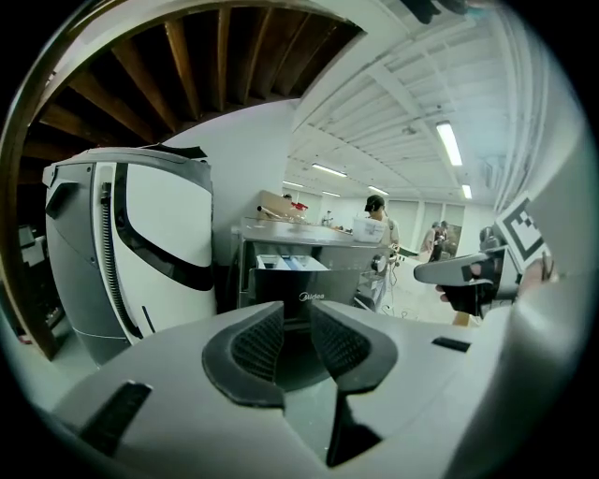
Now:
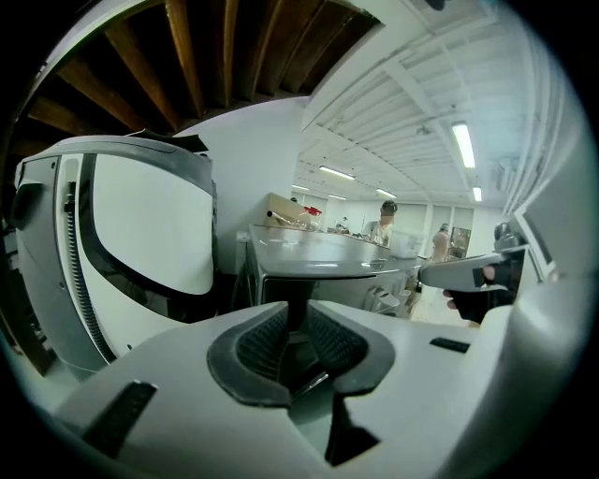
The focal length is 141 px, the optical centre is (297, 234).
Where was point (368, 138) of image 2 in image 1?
[357, 138]
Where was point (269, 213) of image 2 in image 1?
[258, 208]
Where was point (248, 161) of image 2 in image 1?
[241, 160]
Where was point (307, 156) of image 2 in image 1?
[300, 154]
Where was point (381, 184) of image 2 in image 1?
[373, 181]
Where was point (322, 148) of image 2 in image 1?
[314, 146]
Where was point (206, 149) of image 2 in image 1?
[205, 155]
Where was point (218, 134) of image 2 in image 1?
[214, 136]
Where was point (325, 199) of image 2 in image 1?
[319, 196]
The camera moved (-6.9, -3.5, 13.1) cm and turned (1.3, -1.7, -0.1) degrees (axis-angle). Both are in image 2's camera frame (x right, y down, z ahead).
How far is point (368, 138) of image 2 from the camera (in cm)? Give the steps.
In image 1: (357, 138)
Lens distortion: too large to triangulate
Depth by eye ~ 214.5 cm
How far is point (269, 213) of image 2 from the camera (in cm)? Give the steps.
In image 1: (258, 208)
Lens distortion: small
Corrected for the turn = (258, 208) rotated by (-1.3, 1.7, 0.1) degrees = (263, 211)
Parallax in x = 263 - 269 = -6 px, too small to triangulate
Depth by eye ~ 79.1 cm
